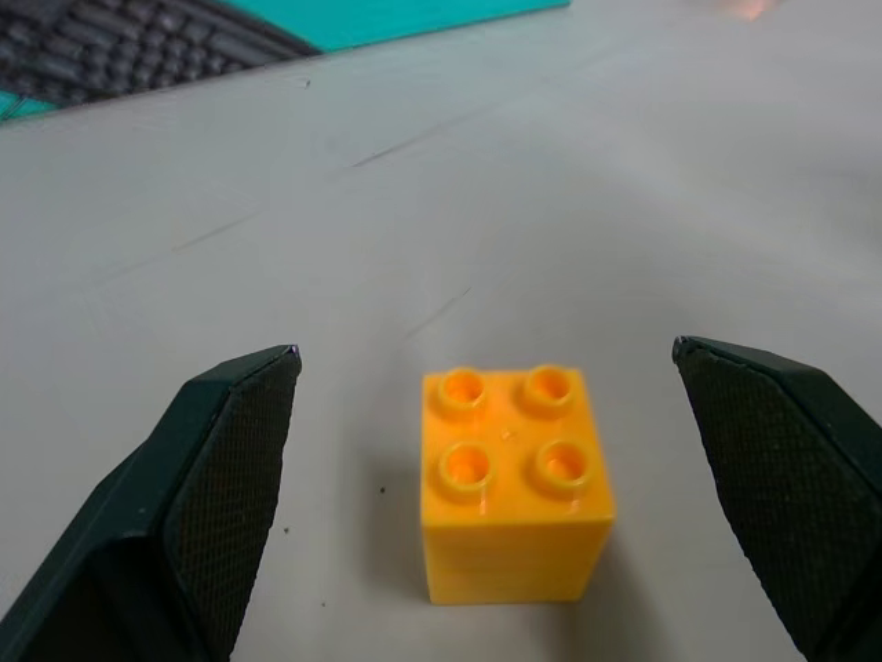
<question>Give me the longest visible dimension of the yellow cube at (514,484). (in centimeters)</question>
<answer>4.7 cm.</answer>
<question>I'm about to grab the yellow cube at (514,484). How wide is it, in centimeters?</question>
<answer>Around 3.3 cm across.</answer>
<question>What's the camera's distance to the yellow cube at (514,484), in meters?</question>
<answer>Around 0.095 m.</answer>
